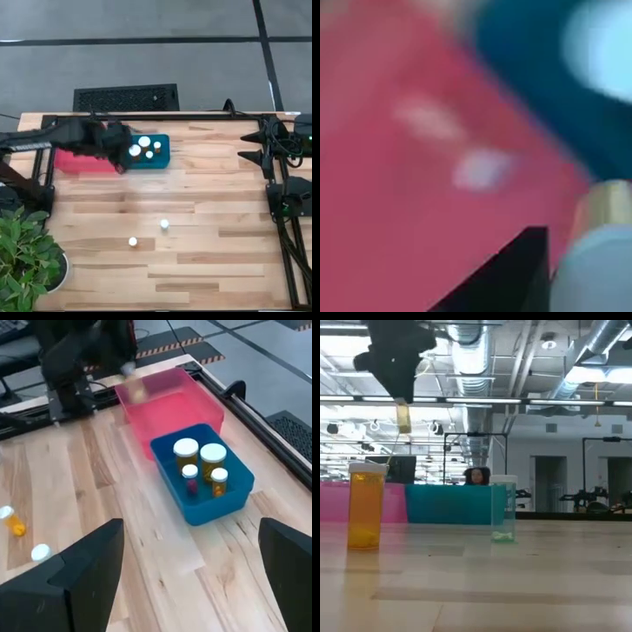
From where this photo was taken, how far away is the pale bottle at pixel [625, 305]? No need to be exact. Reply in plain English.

Close to 10 centimeters.

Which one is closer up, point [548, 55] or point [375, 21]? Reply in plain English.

Pretty sure it's point [548, 55].

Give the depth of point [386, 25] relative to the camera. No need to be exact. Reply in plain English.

About 33 centimeters from the camera.

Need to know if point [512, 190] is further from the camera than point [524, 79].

yep

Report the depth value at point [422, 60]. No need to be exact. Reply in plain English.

Estimated at 35 centimeters.

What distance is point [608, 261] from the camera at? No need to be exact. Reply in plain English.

It's roughly 10 centimeters from the lens.

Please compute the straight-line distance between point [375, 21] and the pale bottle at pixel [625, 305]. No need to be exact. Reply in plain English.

It comes to 26 centimeters.

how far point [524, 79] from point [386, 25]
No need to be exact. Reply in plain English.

Roughly 9 centimeters in a straight line.

